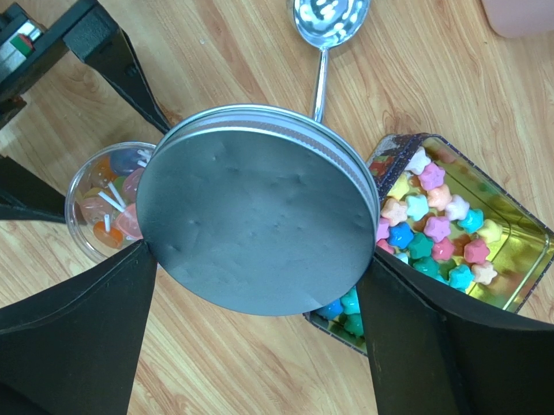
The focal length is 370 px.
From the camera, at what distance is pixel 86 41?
151 millimetres

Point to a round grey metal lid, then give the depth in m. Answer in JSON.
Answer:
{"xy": [257, 207], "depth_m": 0.117}

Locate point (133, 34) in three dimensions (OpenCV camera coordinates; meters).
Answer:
(-0.104, -0.125, 0.261)

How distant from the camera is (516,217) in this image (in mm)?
332

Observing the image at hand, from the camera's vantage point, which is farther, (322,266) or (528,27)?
(528,27)

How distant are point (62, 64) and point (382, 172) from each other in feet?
0.817

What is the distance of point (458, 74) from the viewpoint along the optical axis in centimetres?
33.5

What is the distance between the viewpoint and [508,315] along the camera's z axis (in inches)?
3.12

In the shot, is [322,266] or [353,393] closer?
[322,266]

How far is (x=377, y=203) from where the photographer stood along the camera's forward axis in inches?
4.74

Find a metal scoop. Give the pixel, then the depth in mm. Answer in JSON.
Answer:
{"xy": [328, 22], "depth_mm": 265}

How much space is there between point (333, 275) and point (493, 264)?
0.302 m

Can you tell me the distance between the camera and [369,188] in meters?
0.115

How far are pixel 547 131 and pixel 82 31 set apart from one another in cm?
40.7

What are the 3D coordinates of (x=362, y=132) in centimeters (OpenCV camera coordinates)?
(7.2, -6.4, 32.2)

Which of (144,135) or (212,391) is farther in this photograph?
(212,391)

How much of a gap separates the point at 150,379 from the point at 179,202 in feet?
0.844

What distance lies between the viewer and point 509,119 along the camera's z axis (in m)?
0.358

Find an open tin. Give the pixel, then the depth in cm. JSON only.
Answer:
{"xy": [547, 246], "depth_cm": 33.6}

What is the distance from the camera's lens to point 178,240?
0.130 metres

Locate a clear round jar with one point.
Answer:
[83,177]
